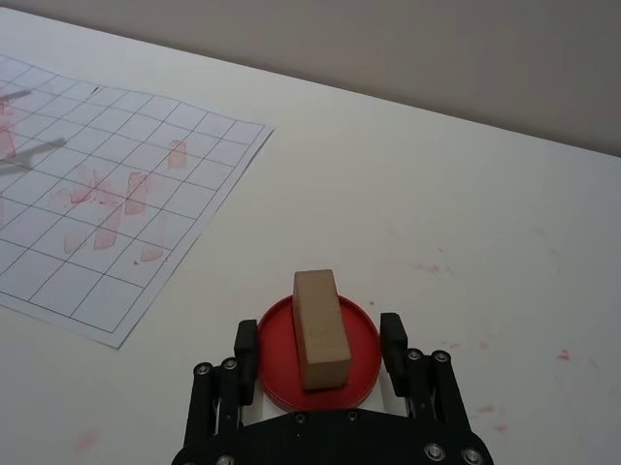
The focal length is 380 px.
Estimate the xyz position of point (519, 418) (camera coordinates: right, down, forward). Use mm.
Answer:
(102, 92, 186)

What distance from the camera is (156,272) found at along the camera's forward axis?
0.23m

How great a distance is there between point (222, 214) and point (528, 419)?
8.26 inches

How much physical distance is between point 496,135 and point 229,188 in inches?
9.28

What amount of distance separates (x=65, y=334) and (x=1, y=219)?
0.340ft

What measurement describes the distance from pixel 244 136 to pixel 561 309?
253mm

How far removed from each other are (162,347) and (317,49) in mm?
290

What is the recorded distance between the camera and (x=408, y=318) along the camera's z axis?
0.22 meters

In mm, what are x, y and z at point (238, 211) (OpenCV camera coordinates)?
(-51, -14, 260)

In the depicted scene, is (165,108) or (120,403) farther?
(165,108)

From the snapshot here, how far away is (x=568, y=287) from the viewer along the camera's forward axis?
0.789ft

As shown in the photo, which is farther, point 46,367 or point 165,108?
point 165,108

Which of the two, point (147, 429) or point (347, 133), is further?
point (347, 133)

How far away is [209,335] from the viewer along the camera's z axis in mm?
201

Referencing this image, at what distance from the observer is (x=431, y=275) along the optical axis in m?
0.24

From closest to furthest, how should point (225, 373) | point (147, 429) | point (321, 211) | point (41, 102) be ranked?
point (225, 373), point (147, 429), point (321, 211), point (41, 102)

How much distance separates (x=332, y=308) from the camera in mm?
170

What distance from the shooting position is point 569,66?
0.30 metres

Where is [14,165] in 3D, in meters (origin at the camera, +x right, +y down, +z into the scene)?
(-0.213, -0.048, 0.269)

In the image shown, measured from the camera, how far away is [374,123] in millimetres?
331

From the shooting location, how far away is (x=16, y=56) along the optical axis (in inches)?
13.58

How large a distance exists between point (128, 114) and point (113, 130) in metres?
0.02

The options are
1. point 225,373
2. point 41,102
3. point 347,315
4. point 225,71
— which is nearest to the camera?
point 225,373
